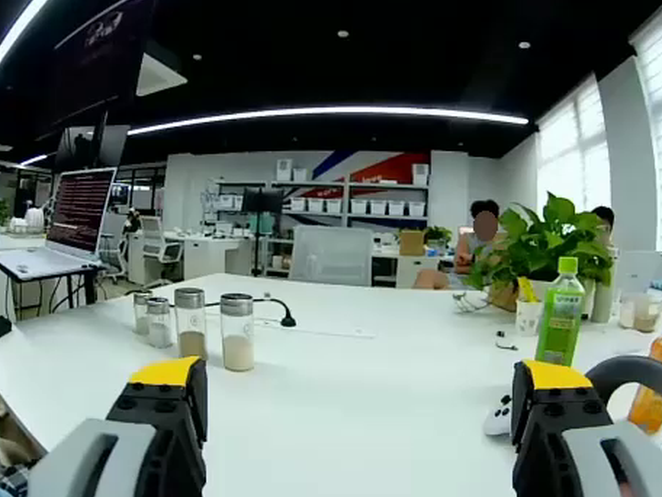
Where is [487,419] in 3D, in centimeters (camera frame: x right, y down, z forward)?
(18.3, 21.5, 29.7)

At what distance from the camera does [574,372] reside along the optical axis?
0.08m

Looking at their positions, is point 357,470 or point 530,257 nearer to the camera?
point 357,470

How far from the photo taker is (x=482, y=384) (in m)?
0.42

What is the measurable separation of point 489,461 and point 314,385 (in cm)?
28.1

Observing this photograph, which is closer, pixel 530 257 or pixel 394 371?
pixel 394 371

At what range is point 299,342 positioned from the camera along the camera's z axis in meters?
0.63

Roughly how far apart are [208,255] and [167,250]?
0.65 m

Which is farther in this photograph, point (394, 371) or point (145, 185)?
point (145, 185)

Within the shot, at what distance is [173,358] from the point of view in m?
0.48

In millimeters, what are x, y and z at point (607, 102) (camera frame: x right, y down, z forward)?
(2542, -1320, 1702)

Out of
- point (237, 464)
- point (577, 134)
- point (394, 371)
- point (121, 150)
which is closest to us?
point (237, 464)

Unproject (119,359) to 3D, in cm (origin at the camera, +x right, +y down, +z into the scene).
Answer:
(-37.3, 19.9, 41.5)

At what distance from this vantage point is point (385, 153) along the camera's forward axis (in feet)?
17.32

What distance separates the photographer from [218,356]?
516 millimetres

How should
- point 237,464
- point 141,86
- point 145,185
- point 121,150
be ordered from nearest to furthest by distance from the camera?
1. point 237,464
2. point 121,150
3. point 141,86
4. point 145,185

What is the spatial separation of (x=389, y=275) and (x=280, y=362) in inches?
126.42

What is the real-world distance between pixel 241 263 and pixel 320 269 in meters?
2.84

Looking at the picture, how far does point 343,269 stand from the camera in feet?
5.67

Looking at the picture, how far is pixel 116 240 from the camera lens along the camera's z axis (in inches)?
93.75

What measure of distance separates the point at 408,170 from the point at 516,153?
77.32 inches

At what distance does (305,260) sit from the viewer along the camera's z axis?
1801 mm

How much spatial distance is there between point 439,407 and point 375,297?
73.4 cm
